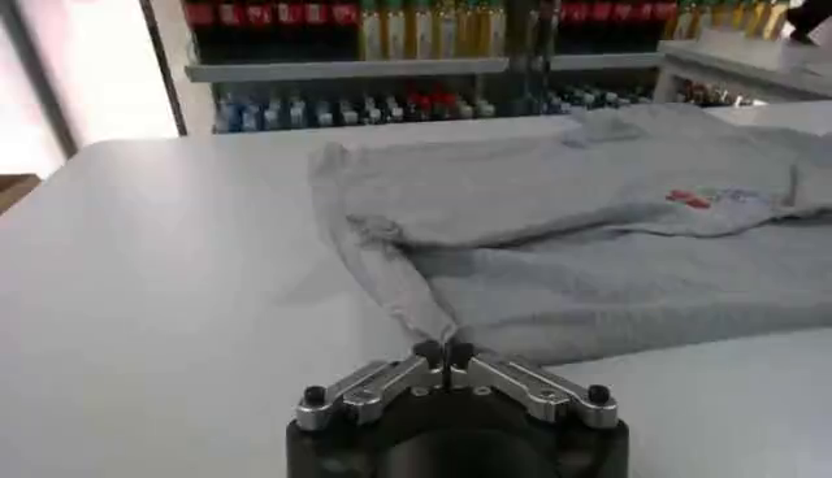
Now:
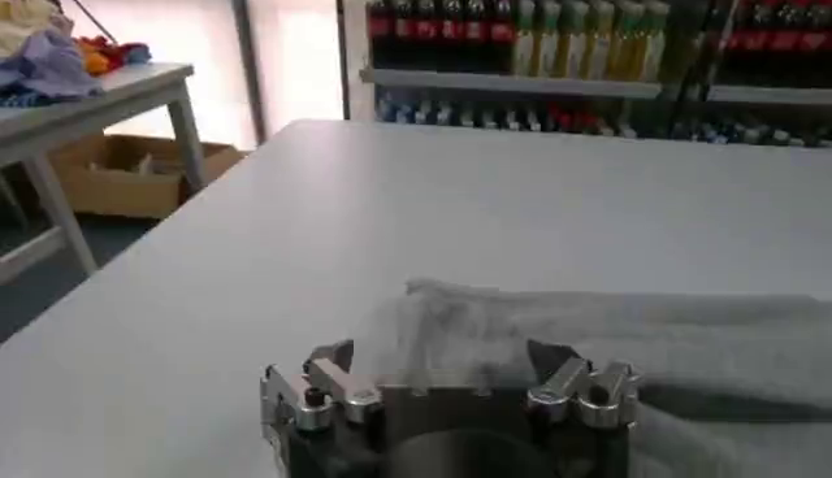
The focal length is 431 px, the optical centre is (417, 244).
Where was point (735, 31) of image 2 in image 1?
[563, 3]
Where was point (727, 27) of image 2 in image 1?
out of view
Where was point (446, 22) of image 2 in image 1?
[281, 5]
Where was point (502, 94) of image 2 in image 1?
[355, 80]
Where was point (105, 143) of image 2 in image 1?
out of view
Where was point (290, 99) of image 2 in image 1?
[101, 111]
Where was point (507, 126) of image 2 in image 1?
[368, 115]
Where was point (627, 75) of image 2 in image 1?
[475, 52]
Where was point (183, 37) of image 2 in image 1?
out of view
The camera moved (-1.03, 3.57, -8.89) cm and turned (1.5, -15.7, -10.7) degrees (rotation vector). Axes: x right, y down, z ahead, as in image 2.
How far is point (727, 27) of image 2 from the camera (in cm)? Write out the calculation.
Match in image 1: out of view, so can't triangulate
Estimated depth ≈ 103.9 cm
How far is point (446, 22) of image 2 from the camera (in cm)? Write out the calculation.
Match in image 1: (281, 5)
Lens distortion: small
With the camera's turn undone = (281, 5) rotated by (-1.5, 15.7, 10.7) degrees = (447, 18)
Shift in y = 18 − 22 = -4 px, too small to triangulate
Estimated depth ≈ 123.2 cm
